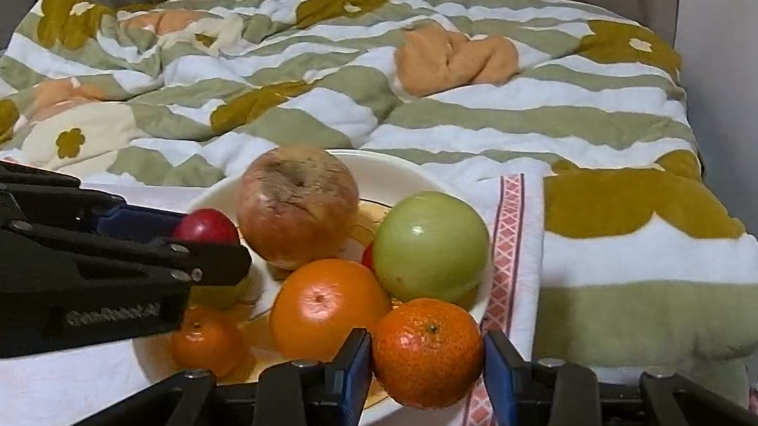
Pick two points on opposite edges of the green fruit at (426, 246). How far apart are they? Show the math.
Real size ≈ 5.5 cm
Edge pixels: (373, 240), (490, 255)
Size in pixels = √((490 - 373)² + (255 - 240)²) = 118 px
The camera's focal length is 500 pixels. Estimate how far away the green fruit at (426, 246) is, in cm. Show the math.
Depth = focal length · real size / size in pixels = 500 · 5.5 / 118 = 23.3 cm
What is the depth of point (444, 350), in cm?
12.9
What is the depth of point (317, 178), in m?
0.268
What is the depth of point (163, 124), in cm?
77.2
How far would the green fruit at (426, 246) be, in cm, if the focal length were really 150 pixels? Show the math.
Depth = focal length · real size / size in pixels = 150 · 5.5 / 118 = 7.0 cm
